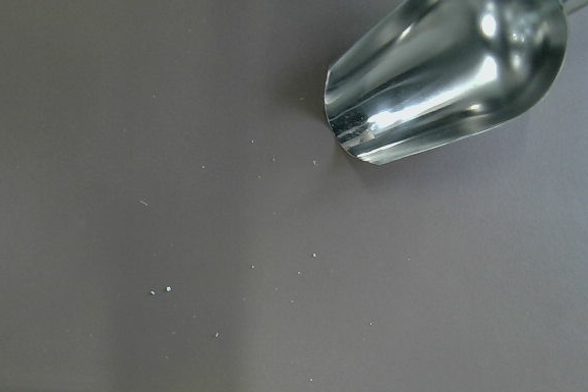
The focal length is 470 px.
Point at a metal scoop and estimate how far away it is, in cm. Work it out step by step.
Location: (446, 76)
Opposite edges: (324, 105), (567, 26)
Apparent size = √((567 - 324)² + (105 - 26)²) = 256 px
Real size ≈ 15.1 cm
Depth = focal length · real size / apparent size = 470 · 15.1 / 256 = 27.7 cm
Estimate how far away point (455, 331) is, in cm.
33.1
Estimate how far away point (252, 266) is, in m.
0.33
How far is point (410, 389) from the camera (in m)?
0.33
